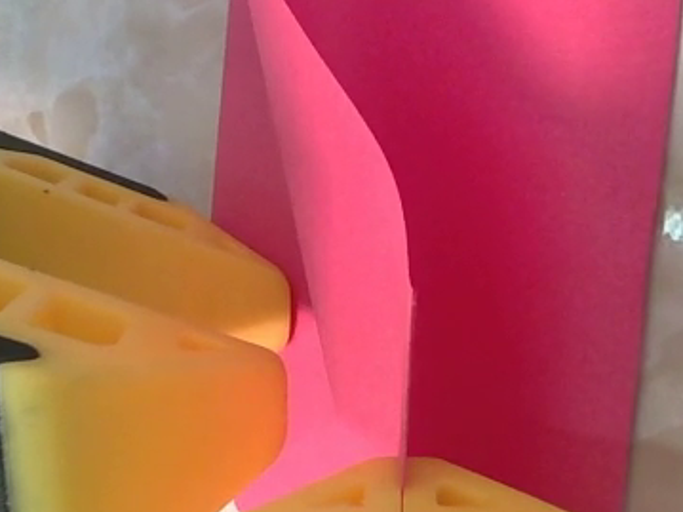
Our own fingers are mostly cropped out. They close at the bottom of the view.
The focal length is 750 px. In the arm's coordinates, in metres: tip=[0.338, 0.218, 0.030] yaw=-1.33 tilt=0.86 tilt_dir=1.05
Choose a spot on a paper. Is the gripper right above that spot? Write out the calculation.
Paper: pixel (453, 29)
Where the gripper would land: (497, 465)
Error right in the picture ≈ -0.005 m
Error up in the picture ≈ 0.065 m
Picture right, in the arm's axes = (cos(yaw), sin(yaw)) = (cos(-1.33), sin(-1.33)) = (0.238, -0.971)
Picture up, in the arm's axes = (-sin(yaw), cos(yaw)) = (0.971, 0.238)
Move = error right × picture right + error up × picture up = -0.005 × (0.238, -0.971) + 0.065 × (0.971, 0.238) = (0.062, 0.020) m
Goal = tip + move = (0.338, 0.218) + (0.062, 0.020) = (0.400, 0.238) m
Distance to move = √(0.062² + 0.020²) = 0.065 m
Lined up (within 0.02 m)? 0.065 ≥ 0.02, so no
